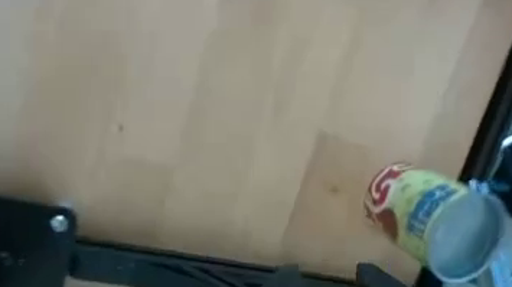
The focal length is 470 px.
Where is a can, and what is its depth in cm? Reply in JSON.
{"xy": [443, 219], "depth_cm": 29.7}
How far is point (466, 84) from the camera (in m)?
0.369
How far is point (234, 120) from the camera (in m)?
0.312
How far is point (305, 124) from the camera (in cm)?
33.1
